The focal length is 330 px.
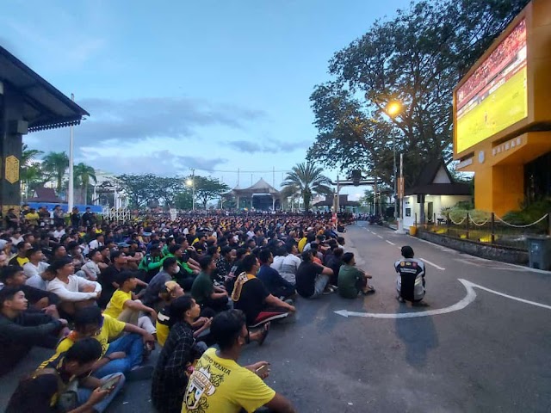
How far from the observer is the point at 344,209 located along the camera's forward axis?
5959cm

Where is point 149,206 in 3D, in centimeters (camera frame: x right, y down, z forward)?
(-2599, -9, 6788)

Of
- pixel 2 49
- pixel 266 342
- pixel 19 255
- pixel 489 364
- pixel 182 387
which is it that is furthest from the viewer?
pixel 2 49

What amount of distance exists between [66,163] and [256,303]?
44249 millimetres

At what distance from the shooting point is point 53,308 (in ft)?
14.6

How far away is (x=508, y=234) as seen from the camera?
1178cm

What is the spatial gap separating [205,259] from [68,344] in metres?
2.57

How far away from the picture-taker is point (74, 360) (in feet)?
8.70

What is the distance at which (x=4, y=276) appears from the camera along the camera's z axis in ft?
14.7

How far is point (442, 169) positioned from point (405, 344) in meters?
28.7

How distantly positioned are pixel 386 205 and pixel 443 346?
1818 inches

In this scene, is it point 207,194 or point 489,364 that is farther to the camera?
point 207,194

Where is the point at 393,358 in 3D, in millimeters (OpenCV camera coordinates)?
(1490, 1912, 4145)

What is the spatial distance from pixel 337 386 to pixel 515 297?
541cm

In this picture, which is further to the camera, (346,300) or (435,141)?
(435,141)

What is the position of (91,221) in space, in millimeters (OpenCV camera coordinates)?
(-9026, 740, 16172)

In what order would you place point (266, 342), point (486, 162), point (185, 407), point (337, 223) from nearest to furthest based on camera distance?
1. point (185, 407)
2. point (266, 342)
3. point (486, 162)
4. point (337, 223)

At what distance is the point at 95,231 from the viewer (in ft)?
39.1

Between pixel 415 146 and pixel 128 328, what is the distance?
3220 cm

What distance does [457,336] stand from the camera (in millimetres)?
4770

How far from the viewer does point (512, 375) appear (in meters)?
3.65

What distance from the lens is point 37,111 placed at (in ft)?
62.8

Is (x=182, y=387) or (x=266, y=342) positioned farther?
(x=266, y=342)
